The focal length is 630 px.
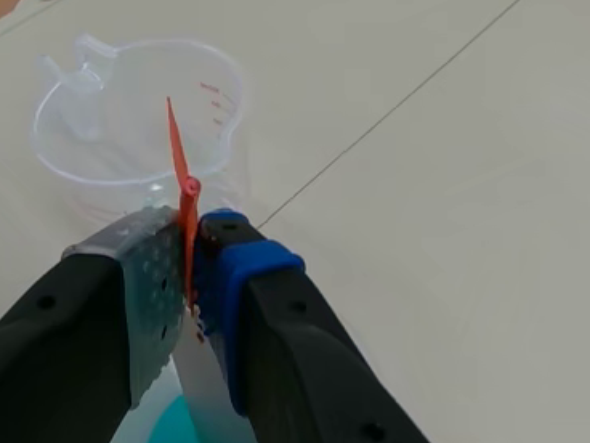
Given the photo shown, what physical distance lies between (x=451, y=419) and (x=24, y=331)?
0.764ft

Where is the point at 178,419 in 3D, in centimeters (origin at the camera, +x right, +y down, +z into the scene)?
(-4.8, 8.1, 25.4)

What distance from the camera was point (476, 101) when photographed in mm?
383

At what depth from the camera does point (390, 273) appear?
0.32m

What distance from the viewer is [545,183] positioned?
348mm

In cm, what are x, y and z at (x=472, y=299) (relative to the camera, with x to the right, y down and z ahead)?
(8.5, 3.8, 30.9)

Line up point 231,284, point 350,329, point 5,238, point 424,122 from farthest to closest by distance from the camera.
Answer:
point 424,122 → point 5,238 → point 350,329 → point 231,284

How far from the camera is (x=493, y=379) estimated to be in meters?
0.29

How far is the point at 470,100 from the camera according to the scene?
0.38 meters

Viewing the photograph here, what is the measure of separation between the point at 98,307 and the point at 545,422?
0.24 m

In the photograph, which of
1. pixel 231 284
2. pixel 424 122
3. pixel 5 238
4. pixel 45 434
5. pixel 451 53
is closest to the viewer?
pixel 45 434

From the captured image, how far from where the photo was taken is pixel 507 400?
0.922ft

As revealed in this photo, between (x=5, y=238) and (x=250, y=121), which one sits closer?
(x=5, y=238)

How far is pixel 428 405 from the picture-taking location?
280mm

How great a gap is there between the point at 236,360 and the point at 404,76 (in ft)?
1.06

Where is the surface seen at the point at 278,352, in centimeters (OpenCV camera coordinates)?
(-0.2, 1.7, 8.4)

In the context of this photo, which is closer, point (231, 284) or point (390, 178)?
point (231, 284)

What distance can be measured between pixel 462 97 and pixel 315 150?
9.8 centimetres

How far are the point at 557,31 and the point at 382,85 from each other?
125mm

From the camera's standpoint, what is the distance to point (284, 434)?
0.267 feet

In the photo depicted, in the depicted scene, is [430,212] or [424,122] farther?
[424,122]

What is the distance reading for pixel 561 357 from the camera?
29.2 centimetres

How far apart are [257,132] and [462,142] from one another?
4.67 inches
